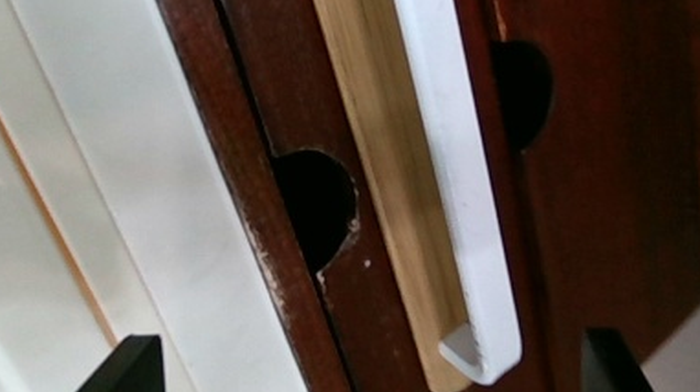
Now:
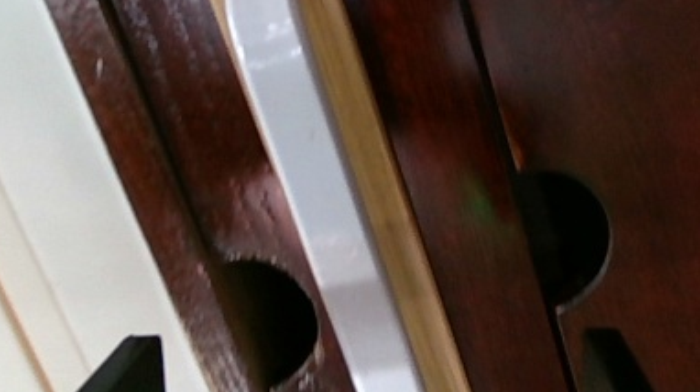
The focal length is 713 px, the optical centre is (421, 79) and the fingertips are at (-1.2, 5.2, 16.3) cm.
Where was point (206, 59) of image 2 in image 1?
out of view
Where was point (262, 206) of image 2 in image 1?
[316, 99]
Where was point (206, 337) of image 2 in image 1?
[267, 237]
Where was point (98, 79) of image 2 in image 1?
out of view
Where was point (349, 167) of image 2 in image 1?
[464, 39]
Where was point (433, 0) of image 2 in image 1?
out of view
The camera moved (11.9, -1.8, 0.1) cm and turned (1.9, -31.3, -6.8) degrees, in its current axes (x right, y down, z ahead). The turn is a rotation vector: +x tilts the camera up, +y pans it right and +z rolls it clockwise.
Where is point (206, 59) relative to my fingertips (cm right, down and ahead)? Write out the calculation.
Match in image 1: out of view, so can't triangulate
Depth by eye ~ 17.4 cm
Right of the camera = (x - centre x) * depth / focal length = (206 - 421) * 17.4 / 713 = -5.2 cm
Down from the camera = (y - centre y) * depth / focal length = (59 - 79) * 17.4 / 713 = -0.5 cm
From the fingertips = (right, down, depth) - fingertips = (-5.2, -0.5, 17.4) - (-1.2, 5.2, 16.3) = (-4.0, -5.7, 1.1) cm
Between the fingers? no
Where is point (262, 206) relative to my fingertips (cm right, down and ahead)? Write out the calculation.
Match in image 1: (316, 99)
Lens distortion: small
Without the rotation = (316, 99) rotated by (-1.9, 31.3, 6.8) degrees = (718, 137)
Parallax in x = 718 - 262 = 456 px
Pixels from centre = 718 - 421 = 297 px
Depth = (focal length * move right - pixels from centre * move ahead) / parallax = (713 * 11.9 - 297 * 0.1) / 456 = (8484.7 - 29.7) / 456 = 8455 / 456 = 18.5 cm
Right of the camera = (x - centre x) * depth / focal length = (262 - 421) * 18.5 / 713 = -4.1 cm
Down from the camera = (y - centre y) * depth / focal length = (206 - 79) * 18.5 / 713 = 3.3 cm
From the fingertips = (right, down, depth) - fingertips = (-4.1, 3.3, 18.5) - (-1.2, 5.2, 16.3) = (-2.9, -1.9, 2.2) cm
Between the fingers? no
